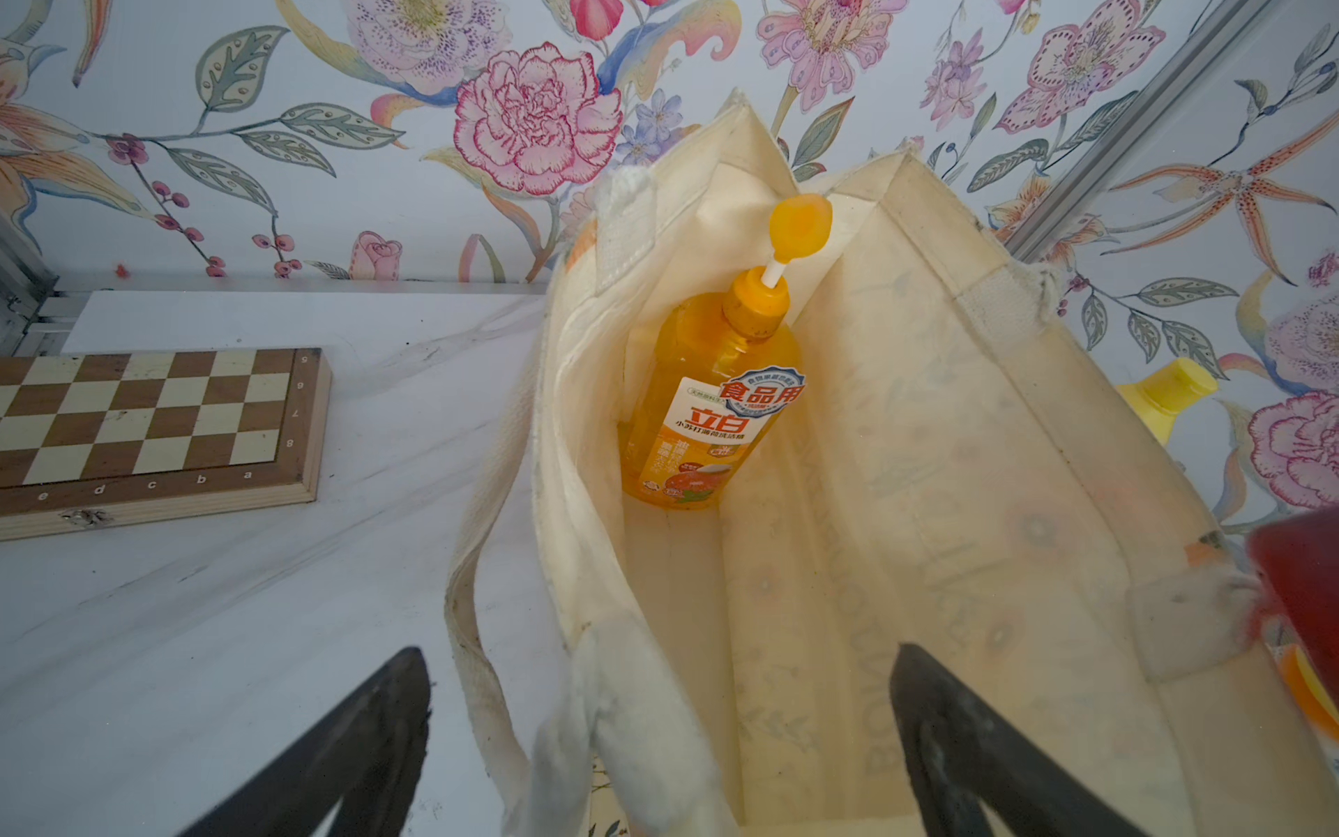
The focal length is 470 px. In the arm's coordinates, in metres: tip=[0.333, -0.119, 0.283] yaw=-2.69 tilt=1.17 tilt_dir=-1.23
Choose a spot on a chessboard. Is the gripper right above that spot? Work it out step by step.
Chessboard: at (137, 437)
Where the gripper would land: (663, 673)
Error right in the picture: about -0.312 m
Error up in the picture: about 0.167 m
Picture right, in the arm's axes = (cos(yaw), sin(yaw)) = (cos(-2.69), sin(-2.69)) = (-0.900, -0.436)
Picture up, in the arm's axes = (-sin(yaw), cos(yaw)) = (0.436, -0.900)
Move = error right * picture right + error up * picture up = -0.312 * (-0.900, -0.436) + 0.167 * (0.436, -0.900) = (0.354, -0.014) m
Goal = tip + move = (0.333, -0.119) + (0.354, -0.014) = (0.687, -0.133) m
Length of the move = sqrt(0.354^2 + (-0.014)^2) = 0.354 m
Lined up (within 0.02 m)? 0.354 >= 0.02, so no
